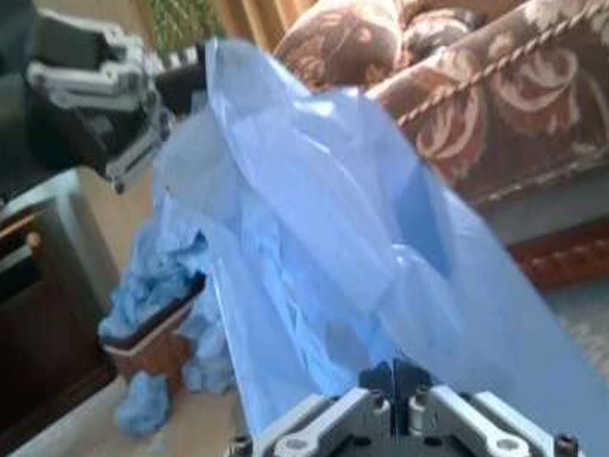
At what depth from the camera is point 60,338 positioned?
2.259 m

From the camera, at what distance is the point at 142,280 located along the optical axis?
70.16 inches

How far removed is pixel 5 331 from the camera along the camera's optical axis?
7.113 feet

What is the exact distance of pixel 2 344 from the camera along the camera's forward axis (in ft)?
7.084

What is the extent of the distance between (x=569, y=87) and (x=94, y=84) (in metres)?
0.695

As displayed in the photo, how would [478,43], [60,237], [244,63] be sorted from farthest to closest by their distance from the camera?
[60,237] → [478,43] → [244,63]

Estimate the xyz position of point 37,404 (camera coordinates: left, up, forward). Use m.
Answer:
(1.126, -0.562, 2.204)

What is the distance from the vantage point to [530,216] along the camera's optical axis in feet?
2.864

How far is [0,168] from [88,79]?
0.242 ft

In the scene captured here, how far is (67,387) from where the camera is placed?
7.416 ft

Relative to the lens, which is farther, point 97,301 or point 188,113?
point 97,301

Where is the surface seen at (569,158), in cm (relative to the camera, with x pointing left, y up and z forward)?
(-43.1, 8.5, 73.9)

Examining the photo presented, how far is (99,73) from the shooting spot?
0.955 feet

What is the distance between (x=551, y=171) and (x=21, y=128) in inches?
29.01

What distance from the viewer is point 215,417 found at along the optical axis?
4.615 ft

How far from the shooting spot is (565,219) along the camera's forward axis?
848 millimetres

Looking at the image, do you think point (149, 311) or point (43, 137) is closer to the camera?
point (43, 137)

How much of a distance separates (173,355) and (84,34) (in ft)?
4.830

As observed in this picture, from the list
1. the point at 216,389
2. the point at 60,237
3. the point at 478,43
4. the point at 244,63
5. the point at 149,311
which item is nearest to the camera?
the point at 244,63

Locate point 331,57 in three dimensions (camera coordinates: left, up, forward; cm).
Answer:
(-6.4, 29.2, 109.6)

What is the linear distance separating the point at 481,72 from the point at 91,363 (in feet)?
6.827

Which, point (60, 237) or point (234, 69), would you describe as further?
point (60, 237)

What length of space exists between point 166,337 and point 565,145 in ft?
4.360
